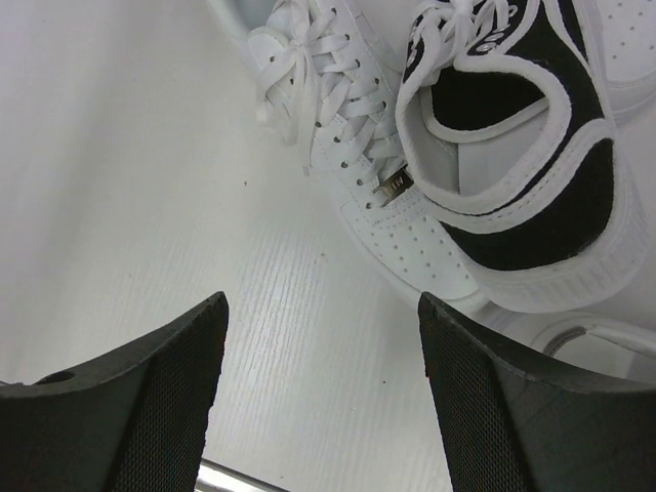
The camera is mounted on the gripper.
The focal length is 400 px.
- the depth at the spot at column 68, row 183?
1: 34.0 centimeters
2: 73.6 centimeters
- 1
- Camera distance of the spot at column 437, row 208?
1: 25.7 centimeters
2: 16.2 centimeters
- 2
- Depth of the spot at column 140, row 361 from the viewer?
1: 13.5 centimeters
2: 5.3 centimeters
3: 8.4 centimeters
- 3
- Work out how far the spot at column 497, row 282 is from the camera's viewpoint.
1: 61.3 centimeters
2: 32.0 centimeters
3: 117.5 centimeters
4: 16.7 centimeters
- 4
